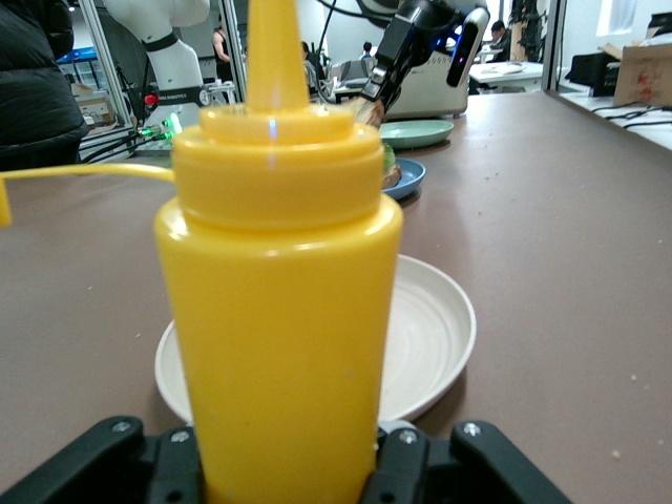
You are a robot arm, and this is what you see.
The camera's distance to pixel (464, 381) comes out to 24 centimeters.
distance from pixel (464, 381) to pixel (631, 97) is roughly 113 centimeters
Of pixel (275, 214) and pixel (631, 97), the one with the larger depth is pixel (631, 97).
Pixel (105, 297) is at a depth of 37 centimeters.
From the lens, pixel (485, 341) is about 27 centimeters away.
A straight line from pixel (105, 297) to pixel (267, 189) would be 38 centimeters long.
